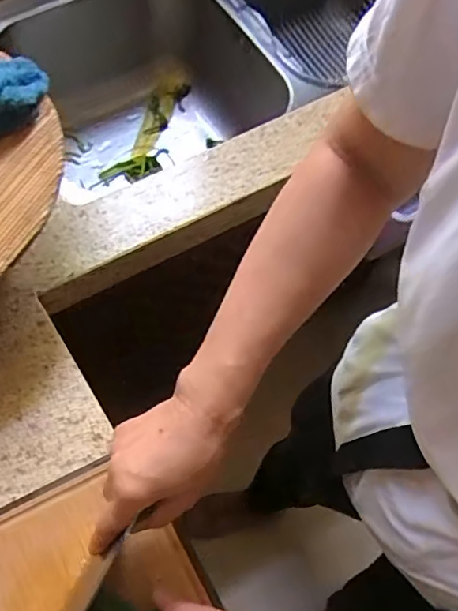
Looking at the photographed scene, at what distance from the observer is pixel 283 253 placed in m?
0.391

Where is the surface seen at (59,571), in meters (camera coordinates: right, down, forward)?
(-0.156, 0.245, 0.429)

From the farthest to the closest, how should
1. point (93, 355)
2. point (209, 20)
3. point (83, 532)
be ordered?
point (209, 20)
point (93, 355)
point (83, 532)

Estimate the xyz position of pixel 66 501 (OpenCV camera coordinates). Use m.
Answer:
(-0.156, 0.188, 0.458)

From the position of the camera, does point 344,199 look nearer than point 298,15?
Yes

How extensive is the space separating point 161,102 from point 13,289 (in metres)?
0.567

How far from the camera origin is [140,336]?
2.942ft

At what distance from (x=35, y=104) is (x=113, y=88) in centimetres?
47.3

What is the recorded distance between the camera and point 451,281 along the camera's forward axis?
0.266m

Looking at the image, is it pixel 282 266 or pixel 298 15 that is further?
pixel 298 15

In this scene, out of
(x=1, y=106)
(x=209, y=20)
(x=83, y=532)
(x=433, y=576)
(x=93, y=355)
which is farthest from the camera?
(x=209, y=20)

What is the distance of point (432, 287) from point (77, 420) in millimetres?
376

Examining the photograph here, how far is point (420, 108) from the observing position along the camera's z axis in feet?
1.038

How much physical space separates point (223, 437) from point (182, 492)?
2.04 inches

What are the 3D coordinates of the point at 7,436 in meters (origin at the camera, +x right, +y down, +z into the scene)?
(-0.229, 0.136, 0.501)

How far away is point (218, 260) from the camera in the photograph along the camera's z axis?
35.24 inches

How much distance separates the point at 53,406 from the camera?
0.523 meters

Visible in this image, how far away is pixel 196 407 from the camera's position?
373 millimetres

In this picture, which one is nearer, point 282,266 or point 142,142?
point 282,266

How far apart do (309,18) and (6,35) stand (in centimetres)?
53.1

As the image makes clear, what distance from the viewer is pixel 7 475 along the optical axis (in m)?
0.481

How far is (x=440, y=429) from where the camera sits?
12.39 inches

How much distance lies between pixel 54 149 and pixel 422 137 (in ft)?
1.164
